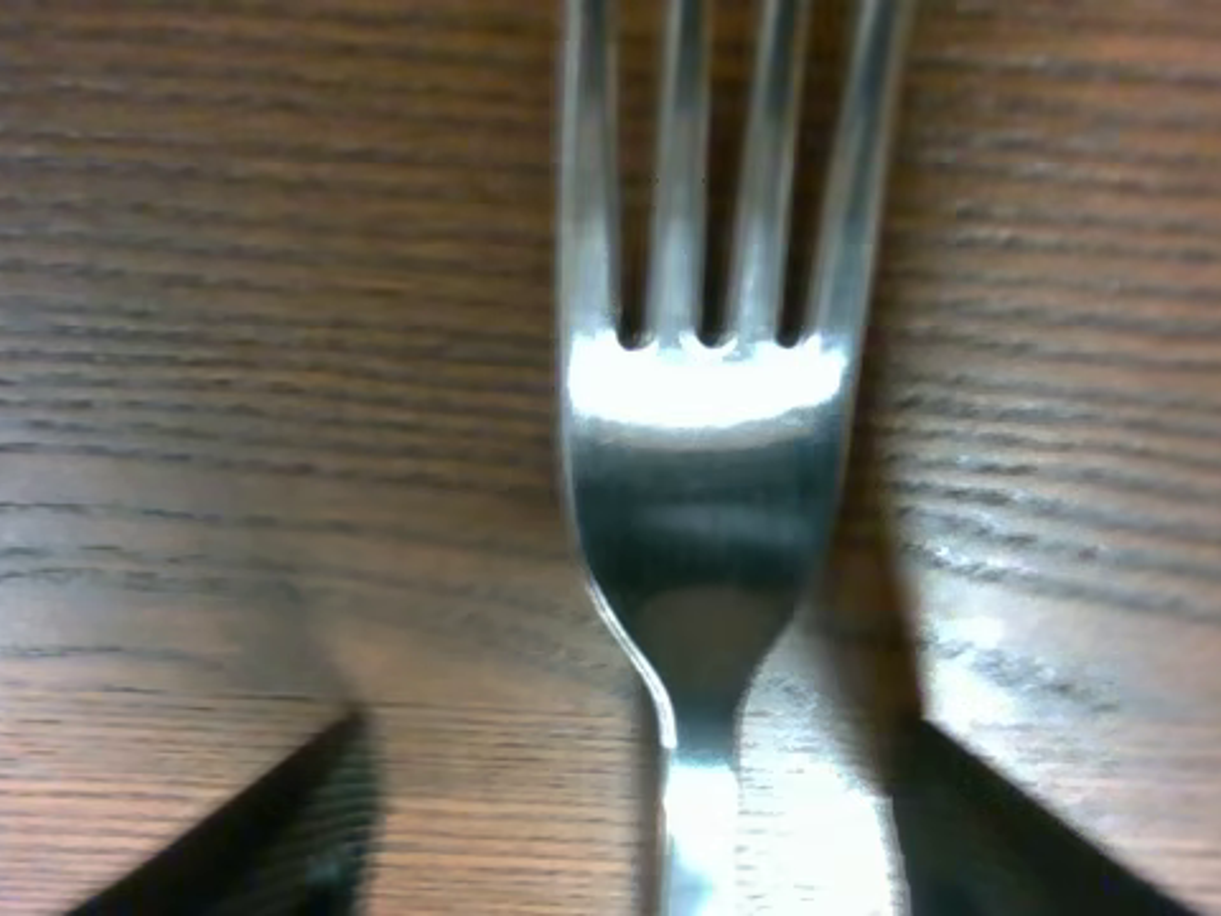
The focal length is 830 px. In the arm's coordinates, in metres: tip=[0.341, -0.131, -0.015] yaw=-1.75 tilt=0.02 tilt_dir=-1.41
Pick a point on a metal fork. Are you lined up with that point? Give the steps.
Metal fork: pixel (700, 421)
Where the gripper would land: (621, 750)
Offset right in the image ≈ 0.007 m
Offset up in the image ≈ 0.043 m
Image right, in the arm's axes = (cos(yaw), sin(yaw)) = (cos(-1.75), sin(-1.75)) = (-0.178, -0.984)
Image up, in the arm's axes = (-sin(yaw), cos(yaw)) = (0.984, -0.178)
Move = offset right · image right + offset up · image up = 0.007 · (-0.178, -0.984) + 0.043 · (0.984, -0.178) = (0.041, -0.015) m
New position = tip + move = (0.341, -0.131) + (0.041, -0.015) = (0.382, -0.146) m
Length of the move = √(0.041² + (-0.015)²) = 0.044 m
Lined up (within 0.02 m)? 0.044 ≥ 0.02, so no
